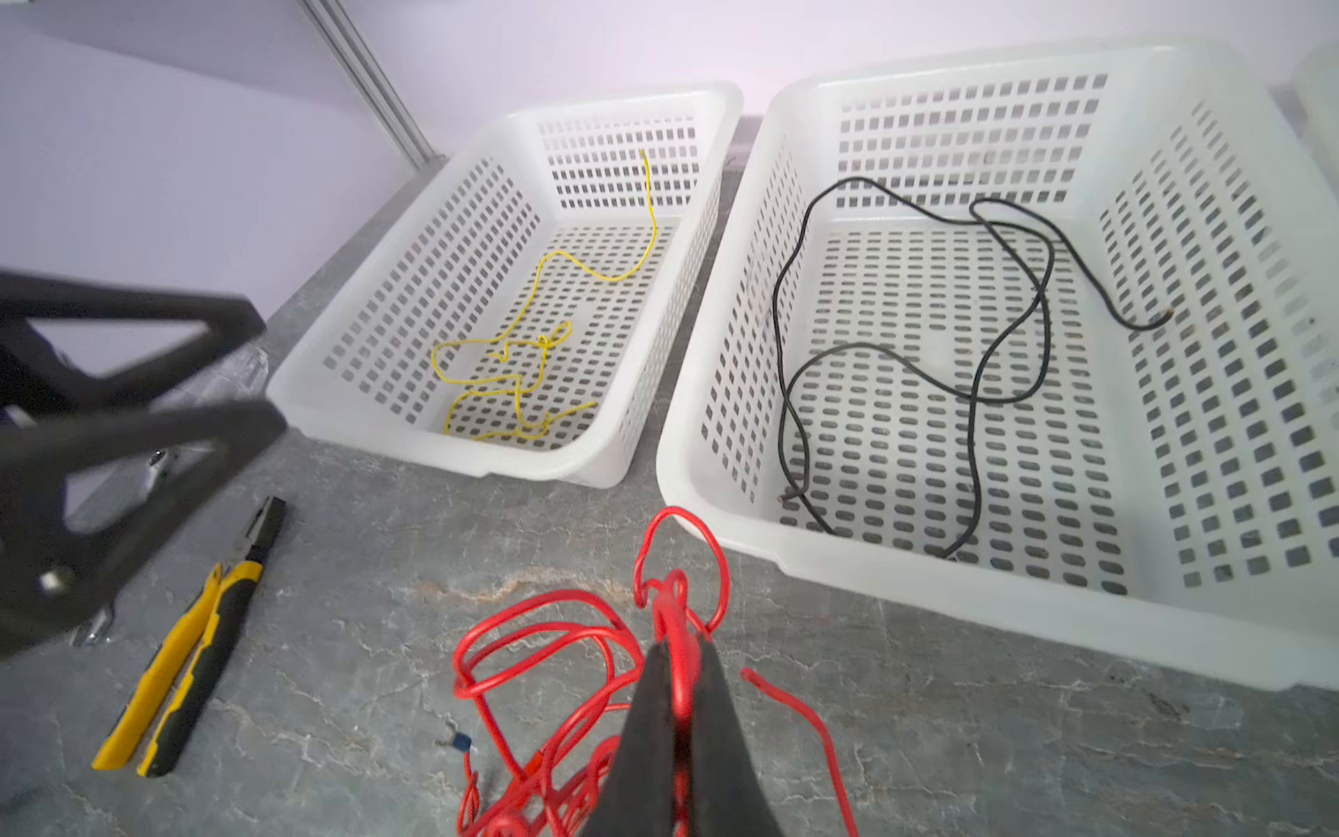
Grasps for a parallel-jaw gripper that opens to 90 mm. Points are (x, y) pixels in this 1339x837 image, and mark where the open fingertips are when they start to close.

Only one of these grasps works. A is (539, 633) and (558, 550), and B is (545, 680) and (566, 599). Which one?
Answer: B

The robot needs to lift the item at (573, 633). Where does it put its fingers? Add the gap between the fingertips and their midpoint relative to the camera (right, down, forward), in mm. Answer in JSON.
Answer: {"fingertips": [[547, 680], [565, 602]], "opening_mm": 36, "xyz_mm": [-65, 120, 252]}

